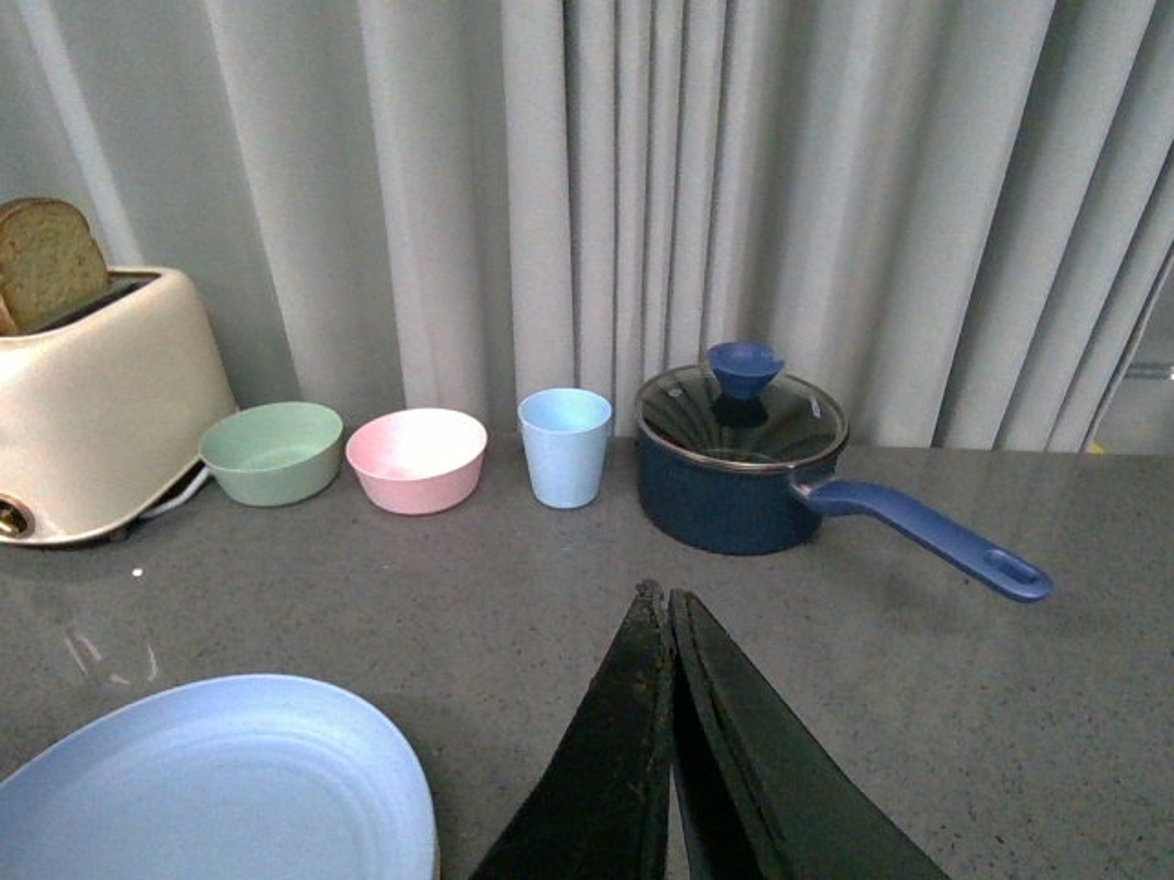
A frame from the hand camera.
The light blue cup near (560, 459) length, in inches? Around 4.1 inches, longest side.
